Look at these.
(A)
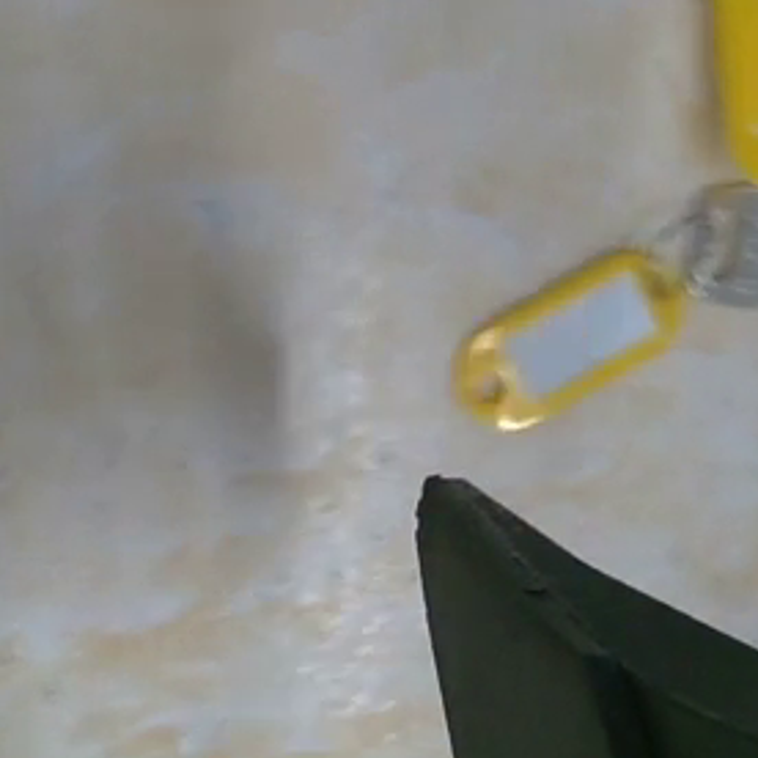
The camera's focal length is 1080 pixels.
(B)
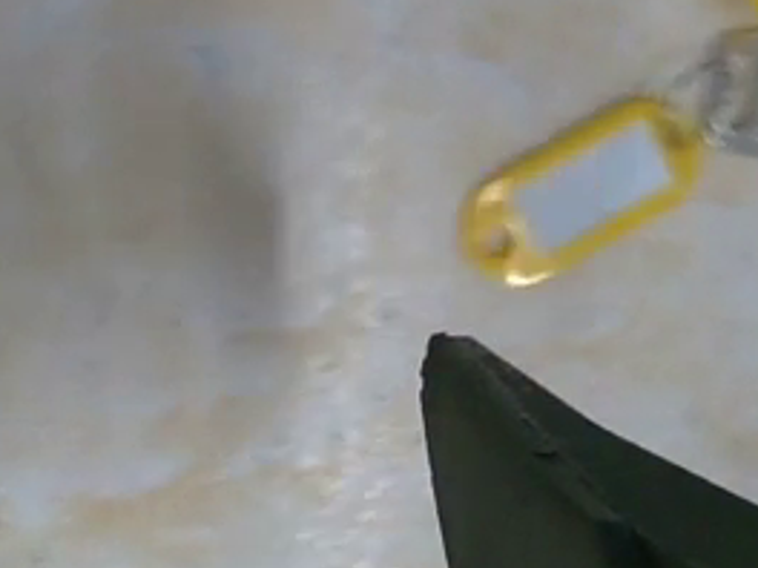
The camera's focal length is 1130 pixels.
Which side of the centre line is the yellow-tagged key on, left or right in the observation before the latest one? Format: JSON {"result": "right"}
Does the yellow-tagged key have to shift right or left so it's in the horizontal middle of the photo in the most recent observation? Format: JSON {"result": "left"}
